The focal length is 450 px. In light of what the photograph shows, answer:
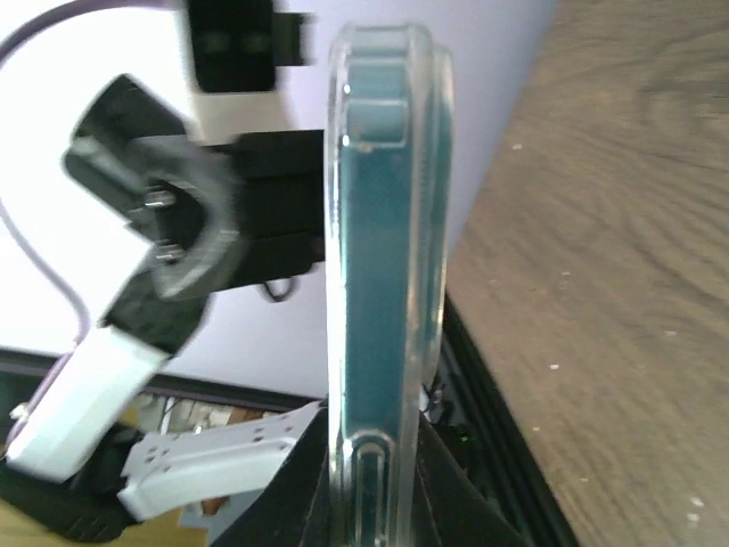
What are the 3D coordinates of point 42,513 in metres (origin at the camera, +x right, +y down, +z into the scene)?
(-0.268, 0.201, 0.369)

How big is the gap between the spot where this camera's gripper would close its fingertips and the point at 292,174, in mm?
141

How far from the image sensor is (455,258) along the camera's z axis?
0.60m

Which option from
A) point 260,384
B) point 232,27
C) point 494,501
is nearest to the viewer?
point 232,27

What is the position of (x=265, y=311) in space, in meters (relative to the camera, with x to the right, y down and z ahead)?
(-0.156, 0.062, 0.719)

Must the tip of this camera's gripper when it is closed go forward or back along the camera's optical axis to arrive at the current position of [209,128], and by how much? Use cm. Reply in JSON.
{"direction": "forward", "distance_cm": 10.4}

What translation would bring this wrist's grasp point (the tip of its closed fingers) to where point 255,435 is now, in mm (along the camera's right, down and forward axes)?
(-101, 118, 320)

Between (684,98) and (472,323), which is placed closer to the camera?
(684,98)

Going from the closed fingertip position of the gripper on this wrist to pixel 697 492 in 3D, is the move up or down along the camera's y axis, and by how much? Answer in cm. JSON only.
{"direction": "down", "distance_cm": 8.3}

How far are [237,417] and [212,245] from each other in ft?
2.31

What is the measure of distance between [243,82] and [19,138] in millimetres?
520

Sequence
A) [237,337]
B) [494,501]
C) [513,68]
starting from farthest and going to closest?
[237,337] → [513,68] → [494,501]

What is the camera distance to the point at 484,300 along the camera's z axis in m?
0.50

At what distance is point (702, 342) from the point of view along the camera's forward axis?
0.25 m

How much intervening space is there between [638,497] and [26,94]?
0.71 metres

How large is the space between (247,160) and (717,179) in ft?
0.89

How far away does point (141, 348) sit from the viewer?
318 mm

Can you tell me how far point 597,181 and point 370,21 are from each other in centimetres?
34.1

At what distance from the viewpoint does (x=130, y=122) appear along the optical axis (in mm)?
245

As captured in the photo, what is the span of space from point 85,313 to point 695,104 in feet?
2.54

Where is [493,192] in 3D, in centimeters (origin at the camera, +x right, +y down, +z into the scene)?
(15.9, -9.9, 53.8)

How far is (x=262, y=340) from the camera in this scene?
0.75m

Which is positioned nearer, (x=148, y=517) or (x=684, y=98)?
(x=684, y=98)

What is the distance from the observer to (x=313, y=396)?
81.6 centimetres

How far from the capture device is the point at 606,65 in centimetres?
38.3

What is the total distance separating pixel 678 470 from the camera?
248 millimetres

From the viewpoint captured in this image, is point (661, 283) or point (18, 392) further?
point (18, 392)
